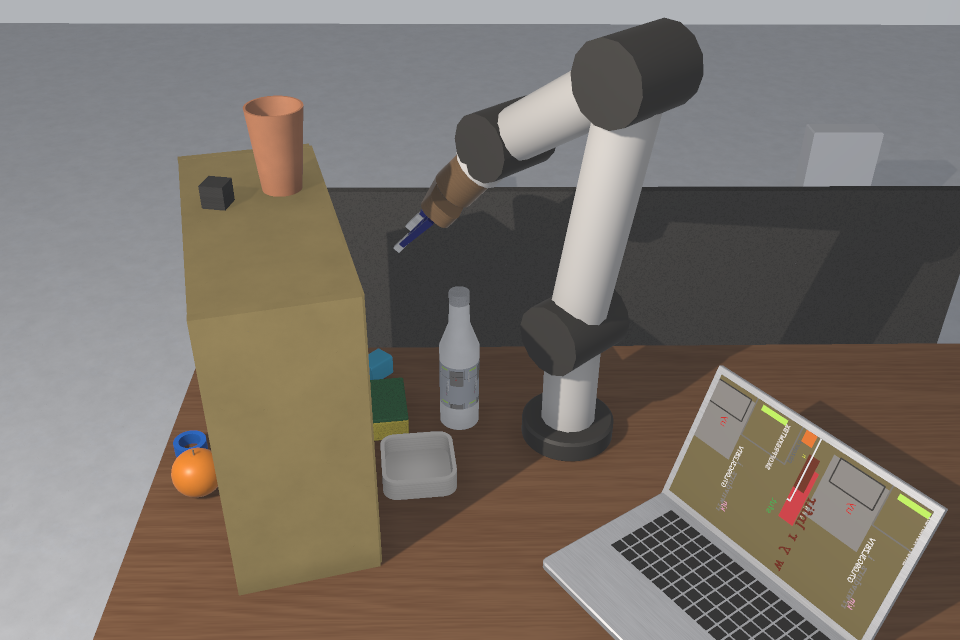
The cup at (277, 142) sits 1.2 m from the camera.
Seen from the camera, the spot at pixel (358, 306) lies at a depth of 1.0 m.
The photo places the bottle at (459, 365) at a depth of 1.4 m.
